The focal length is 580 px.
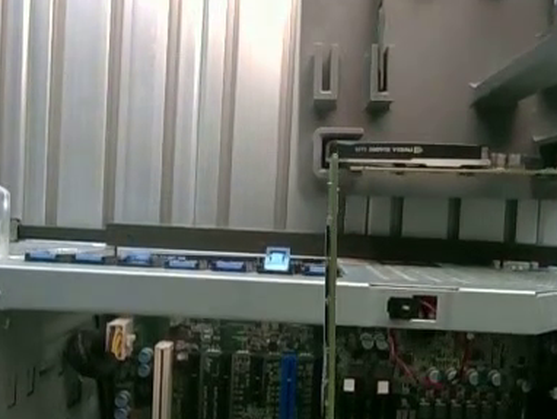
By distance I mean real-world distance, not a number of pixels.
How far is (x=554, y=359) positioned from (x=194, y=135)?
0.934 feet

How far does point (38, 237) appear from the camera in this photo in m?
0.396

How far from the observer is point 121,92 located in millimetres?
401

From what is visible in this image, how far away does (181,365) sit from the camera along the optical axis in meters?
0.374

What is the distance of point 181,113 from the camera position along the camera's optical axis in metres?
0.399

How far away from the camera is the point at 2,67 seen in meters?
0.404

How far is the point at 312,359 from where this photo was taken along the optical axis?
1.229ft

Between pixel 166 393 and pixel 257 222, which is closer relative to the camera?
pixel 166 393

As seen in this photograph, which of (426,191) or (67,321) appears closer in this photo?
(67,321)

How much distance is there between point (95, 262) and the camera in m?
0.251

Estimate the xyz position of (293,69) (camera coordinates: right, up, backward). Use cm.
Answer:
(1.1, 9.5, -39.7)

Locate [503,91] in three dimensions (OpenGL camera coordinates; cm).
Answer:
(13.8, 7.2, -35.1)

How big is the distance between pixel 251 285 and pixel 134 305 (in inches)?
1.85

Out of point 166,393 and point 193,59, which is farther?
point 193,59

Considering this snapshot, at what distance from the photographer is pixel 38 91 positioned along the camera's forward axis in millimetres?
403

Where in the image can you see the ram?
(331, 324)

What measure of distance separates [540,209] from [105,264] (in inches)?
11.57

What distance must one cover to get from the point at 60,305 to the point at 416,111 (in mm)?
260
